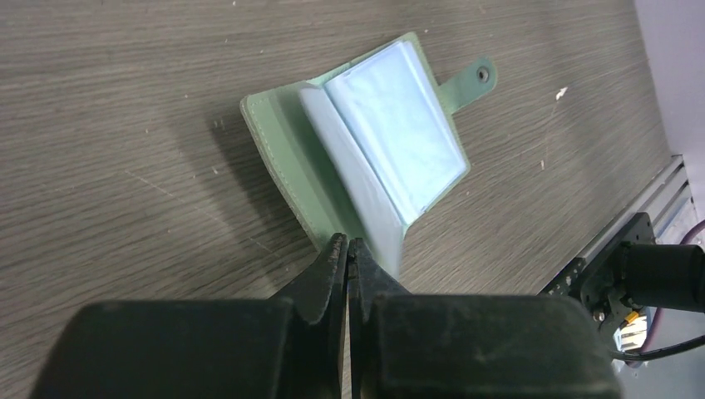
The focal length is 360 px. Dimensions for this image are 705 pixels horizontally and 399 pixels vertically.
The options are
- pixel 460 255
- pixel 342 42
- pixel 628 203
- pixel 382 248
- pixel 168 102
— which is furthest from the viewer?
pixel 628 203

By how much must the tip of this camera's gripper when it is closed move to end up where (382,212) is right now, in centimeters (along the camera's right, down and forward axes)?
(1.8, -1.2, 4.2)

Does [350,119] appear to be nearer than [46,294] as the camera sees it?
No

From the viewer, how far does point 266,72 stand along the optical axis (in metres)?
0.183

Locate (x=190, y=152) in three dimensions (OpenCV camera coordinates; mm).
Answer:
(-72, -22, 159)

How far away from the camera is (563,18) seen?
0.372 metres

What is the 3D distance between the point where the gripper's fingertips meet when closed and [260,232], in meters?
0.049

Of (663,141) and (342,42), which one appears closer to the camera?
(342,42)

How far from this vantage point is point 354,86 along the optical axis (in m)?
0.198

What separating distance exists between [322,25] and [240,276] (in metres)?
0.145

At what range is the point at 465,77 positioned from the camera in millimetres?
246

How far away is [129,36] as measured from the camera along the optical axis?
0.492 feet

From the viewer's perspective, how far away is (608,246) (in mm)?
369

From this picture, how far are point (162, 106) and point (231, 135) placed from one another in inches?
1.21

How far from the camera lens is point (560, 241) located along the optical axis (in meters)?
0.328

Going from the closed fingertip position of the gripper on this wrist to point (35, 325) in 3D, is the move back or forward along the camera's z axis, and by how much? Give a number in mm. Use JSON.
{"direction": "back", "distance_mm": 24}

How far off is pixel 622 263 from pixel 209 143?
0.395 m

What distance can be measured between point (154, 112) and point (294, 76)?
73mm

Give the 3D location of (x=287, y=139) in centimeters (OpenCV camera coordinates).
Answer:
(-3.0, -2.9, 16.4)

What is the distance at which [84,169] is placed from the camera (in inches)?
5.41

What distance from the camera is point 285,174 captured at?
15.9 cm

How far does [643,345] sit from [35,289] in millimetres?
518

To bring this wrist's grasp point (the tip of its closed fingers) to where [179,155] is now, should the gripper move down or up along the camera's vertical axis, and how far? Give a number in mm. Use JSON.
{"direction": "up", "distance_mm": 38}

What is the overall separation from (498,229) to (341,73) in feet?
0.557

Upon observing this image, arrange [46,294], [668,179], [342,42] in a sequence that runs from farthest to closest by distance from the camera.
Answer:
1. [668,179]
2. [342,42]
3. [46,294]

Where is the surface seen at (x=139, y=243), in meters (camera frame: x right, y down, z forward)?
(-0.087, 0.017, 0.145)

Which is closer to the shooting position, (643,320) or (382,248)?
(382,248)
